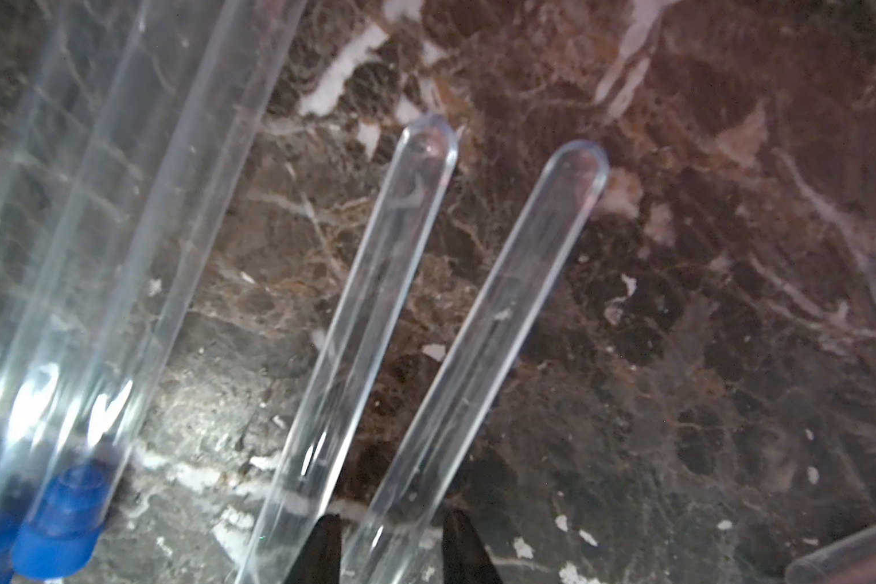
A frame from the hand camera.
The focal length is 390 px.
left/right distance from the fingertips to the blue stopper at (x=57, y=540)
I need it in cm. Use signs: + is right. -7.4
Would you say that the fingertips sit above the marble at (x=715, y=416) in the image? no
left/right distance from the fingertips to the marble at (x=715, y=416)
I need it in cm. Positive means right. 9.2
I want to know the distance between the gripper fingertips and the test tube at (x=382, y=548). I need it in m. 0.015
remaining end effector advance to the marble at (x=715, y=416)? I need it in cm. 2.3
